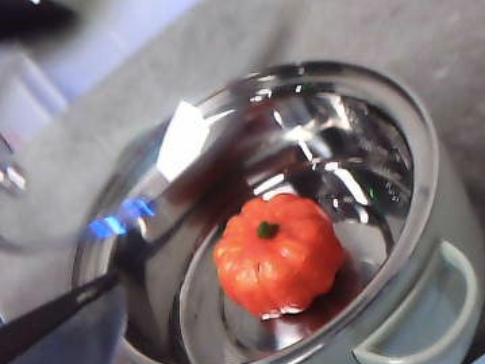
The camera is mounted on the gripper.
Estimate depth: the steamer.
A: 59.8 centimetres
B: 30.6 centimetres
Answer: B
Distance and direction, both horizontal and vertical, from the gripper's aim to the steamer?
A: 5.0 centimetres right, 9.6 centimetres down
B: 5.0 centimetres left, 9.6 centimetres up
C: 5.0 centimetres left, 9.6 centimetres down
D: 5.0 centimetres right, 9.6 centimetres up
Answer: A
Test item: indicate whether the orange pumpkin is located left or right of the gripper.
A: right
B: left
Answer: B
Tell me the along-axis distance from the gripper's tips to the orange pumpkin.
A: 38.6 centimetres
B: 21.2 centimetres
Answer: B
